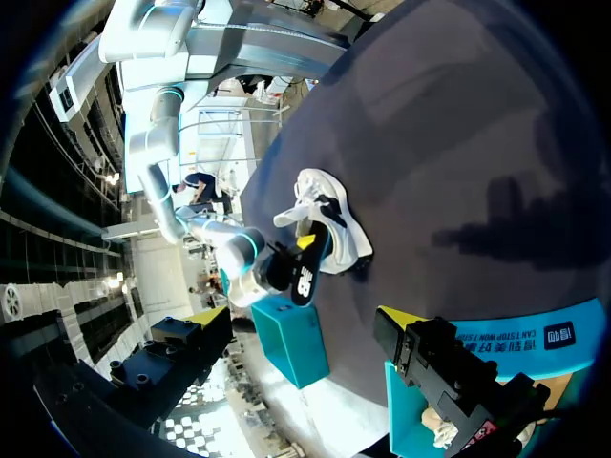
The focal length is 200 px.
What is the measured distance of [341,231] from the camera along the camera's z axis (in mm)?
420

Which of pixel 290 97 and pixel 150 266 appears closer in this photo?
pixel 290 97

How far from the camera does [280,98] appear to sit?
6.971 ft

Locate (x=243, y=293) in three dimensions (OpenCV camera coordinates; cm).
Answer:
(-17.6, 17.6, 55.7)

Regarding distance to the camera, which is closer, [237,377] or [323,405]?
[323,405]

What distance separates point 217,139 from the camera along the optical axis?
3502 mm

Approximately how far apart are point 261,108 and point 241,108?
0.486 meters

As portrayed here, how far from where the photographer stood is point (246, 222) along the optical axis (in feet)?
3.945

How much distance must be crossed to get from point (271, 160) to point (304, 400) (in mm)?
4263

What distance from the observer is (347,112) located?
406 millimetres

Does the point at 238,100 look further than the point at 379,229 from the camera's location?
Yes

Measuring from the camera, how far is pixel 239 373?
245.09 inches

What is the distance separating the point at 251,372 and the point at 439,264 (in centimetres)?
812.9

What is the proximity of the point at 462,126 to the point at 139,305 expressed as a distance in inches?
307.00

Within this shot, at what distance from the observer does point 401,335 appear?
82 millimetres

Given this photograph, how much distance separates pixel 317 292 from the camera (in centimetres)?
63.1

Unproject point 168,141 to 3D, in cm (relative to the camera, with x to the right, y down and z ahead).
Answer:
(-41.3, -28.0, 46.7)

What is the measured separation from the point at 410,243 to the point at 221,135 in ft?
12.187

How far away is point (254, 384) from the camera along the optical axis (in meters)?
6.283

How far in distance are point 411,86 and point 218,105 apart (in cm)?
365.3

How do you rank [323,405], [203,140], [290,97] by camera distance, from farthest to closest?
[203,140]
[323,405]
[290,97]

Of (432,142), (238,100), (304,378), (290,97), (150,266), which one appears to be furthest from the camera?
(150,266)

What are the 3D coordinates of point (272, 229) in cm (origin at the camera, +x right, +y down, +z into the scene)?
(-13.6, -1.7, 86.2)
